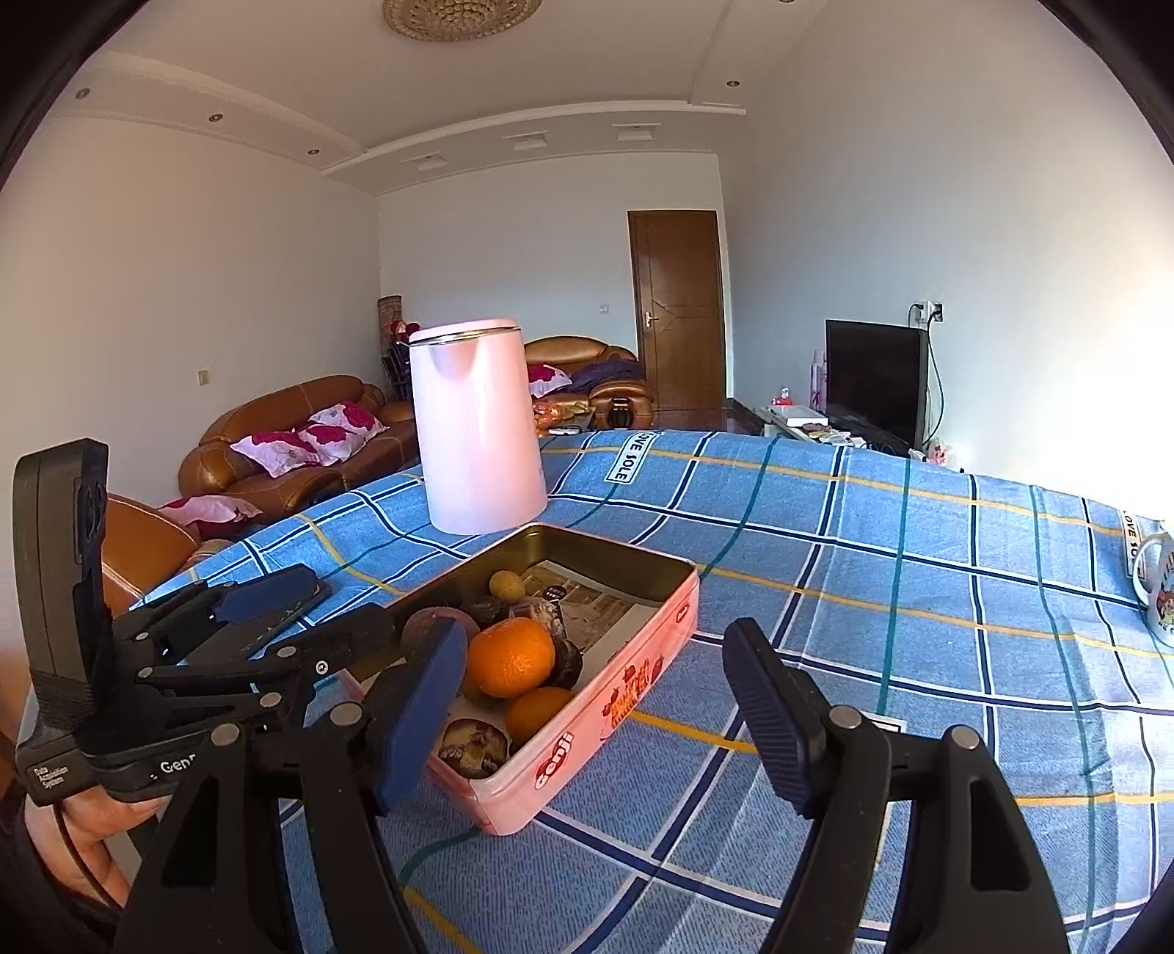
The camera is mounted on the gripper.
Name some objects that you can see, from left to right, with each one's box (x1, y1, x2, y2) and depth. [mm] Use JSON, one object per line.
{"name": "brown leather sofa", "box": [178, 375, 418, 521], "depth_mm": 1698}
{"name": "pink and white pillow", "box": [230, 432, 322, 478], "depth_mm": 1905}
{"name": "pink and white pillow", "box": [297, 423, 369, 466], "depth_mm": 2310}
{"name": "pink and white pillow", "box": [310, 402, 387, 439], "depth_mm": 2688}
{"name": "pink rectangular tin box", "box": [388, 524, 699, 835], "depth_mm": 318}
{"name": "purple round fruit", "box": [401, 606, 480, 659], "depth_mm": 244}
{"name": "pink kettle", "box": [409, 318, 547, 535], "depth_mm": 435}
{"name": "orange fruit", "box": [466, 618, 555, 699], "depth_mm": 211}
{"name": "small yellow-green fruit", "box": [489, 570, 526, 605], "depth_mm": 327}
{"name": "orange fruit", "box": [506, 686, 573, 746], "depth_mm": 202}
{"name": "brown leather sofa", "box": [525, 335, 654, 429], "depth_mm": 3768}
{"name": "pink and white pillow", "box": [528, 364, 572, 398], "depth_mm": 3530}
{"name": "brown wooden door", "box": [629, 211, 726, 409], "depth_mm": 3923}
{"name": "black flat-screen television", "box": [826, 320, 929, 456], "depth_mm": 1497}

